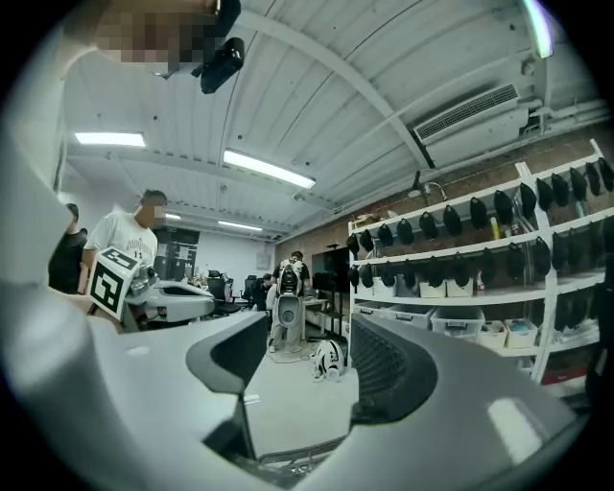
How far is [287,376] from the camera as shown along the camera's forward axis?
53.37 inches

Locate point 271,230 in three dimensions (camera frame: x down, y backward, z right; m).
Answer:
(-0.429, -4.599, -1.223)

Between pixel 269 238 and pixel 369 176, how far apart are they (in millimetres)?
3652

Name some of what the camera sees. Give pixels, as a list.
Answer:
- grey floor (289,408)
- white upright machine (286,321)

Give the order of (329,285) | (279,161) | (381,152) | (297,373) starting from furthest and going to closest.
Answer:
(329,285), (279,161), (381,152), (297,373)

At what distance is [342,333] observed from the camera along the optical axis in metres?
2.268

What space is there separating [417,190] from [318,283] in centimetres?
215.4

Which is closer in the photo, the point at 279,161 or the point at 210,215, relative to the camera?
the point at 279,161

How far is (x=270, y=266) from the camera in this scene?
4.894 meters

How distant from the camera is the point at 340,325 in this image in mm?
2210

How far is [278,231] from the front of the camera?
4638mm

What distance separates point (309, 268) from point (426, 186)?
9.825 ft

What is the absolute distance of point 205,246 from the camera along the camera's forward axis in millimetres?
4076

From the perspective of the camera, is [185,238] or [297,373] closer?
[297,373]

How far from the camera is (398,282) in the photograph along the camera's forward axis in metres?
1.313

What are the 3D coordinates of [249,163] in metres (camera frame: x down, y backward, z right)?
(-0.911, -1.444, -0.675)

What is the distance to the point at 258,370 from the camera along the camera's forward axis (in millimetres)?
1401

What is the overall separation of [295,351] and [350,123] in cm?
316.3
